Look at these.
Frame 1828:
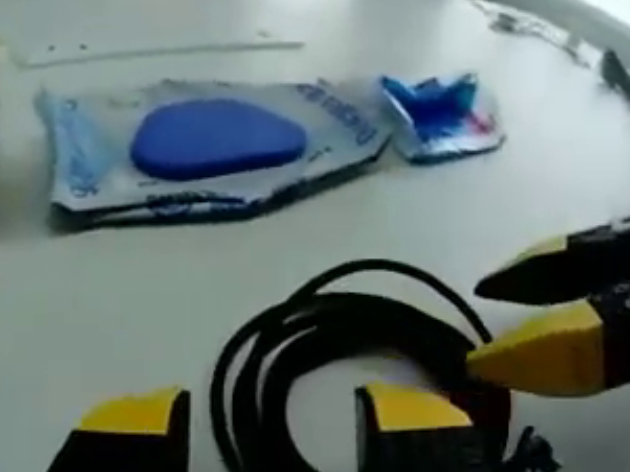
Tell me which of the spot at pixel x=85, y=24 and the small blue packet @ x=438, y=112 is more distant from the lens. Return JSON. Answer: {"estimate": "spot at pixel x=85, y=24"}
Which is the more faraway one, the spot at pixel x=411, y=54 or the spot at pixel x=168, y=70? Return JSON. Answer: {"estimate": "spot at pixel x=411, y=54"}
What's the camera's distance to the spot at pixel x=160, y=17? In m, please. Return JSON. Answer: {"estimate_m": 0.448}
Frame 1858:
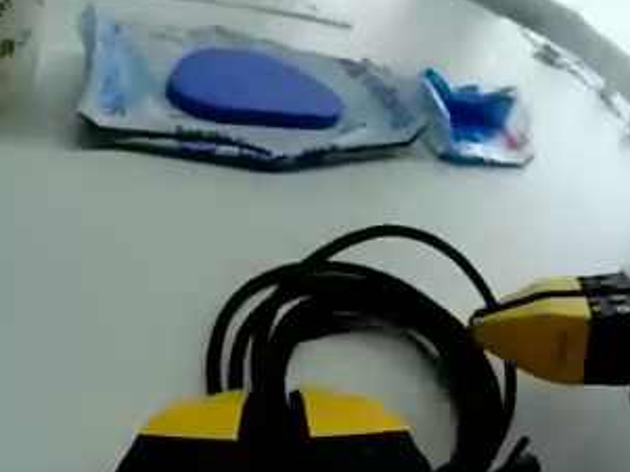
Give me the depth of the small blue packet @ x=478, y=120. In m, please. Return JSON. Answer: {"estimate_m": 0.343}
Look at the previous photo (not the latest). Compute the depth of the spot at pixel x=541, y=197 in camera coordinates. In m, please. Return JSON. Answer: {"estimate_m": 0.317}
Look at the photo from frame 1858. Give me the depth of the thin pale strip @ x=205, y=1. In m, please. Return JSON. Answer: {"estimate_m": 0.356}
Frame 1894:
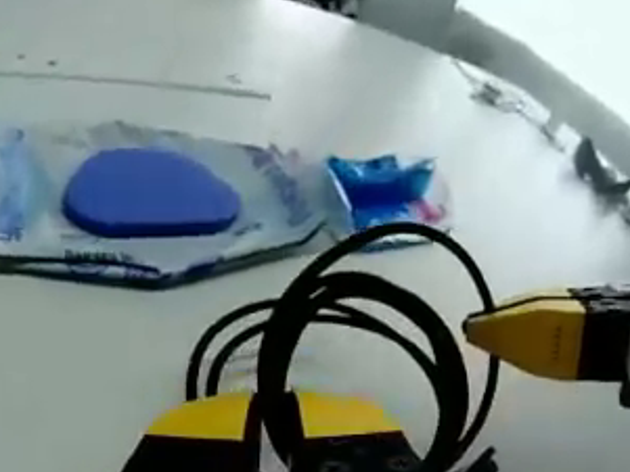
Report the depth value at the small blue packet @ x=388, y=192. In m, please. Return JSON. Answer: {"estimate_m": 0.358}
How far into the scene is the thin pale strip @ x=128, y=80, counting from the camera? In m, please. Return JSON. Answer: {"estimate_m": 0.368}
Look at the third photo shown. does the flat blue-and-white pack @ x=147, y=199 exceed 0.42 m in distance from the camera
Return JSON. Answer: {"estimate": false}
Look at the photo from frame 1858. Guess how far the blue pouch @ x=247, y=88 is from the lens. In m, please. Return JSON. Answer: {"estimate_m": 0.241}
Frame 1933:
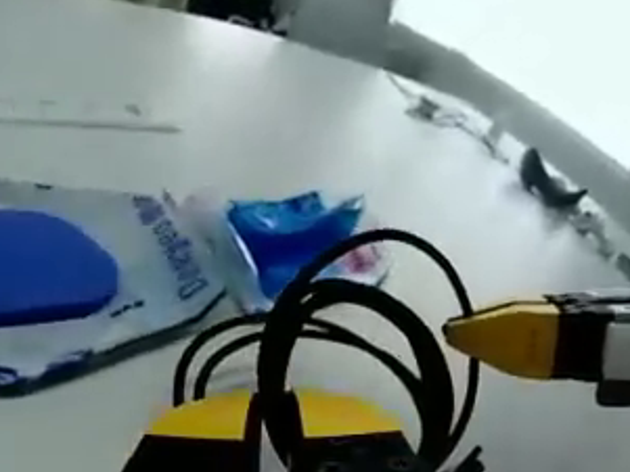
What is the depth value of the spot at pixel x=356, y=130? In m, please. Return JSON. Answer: {"estimate_m": 0.645}
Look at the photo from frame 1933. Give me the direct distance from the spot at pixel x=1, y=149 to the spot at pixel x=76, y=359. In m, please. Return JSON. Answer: {"estimate_m": 0.192}
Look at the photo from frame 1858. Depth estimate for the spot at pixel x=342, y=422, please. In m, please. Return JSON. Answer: {"estimate_m": 0.092}
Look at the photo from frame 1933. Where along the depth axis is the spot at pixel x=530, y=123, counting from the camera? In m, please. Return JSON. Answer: {"estimate_m": 2.062}
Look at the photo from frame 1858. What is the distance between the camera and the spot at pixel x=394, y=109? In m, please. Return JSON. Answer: {"estimate_m": 0.285}
